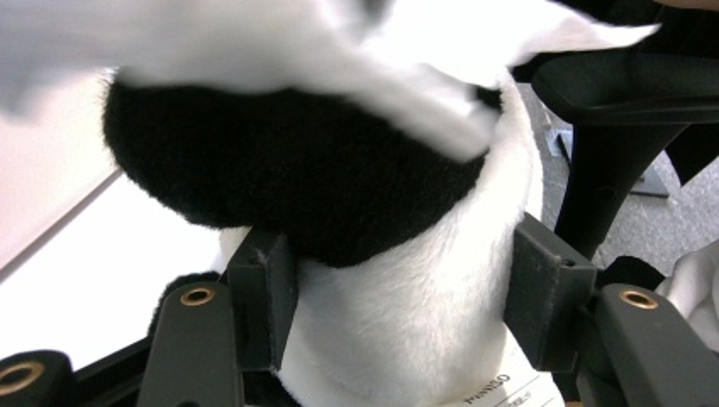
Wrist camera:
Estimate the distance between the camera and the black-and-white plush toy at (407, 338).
approx. 3.2 inches
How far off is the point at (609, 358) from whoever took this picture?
approx. 2.3 inches
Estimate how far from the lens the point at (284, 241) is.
approx. 3.1 inches
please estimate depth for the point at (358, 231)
approx. 3.0 inches
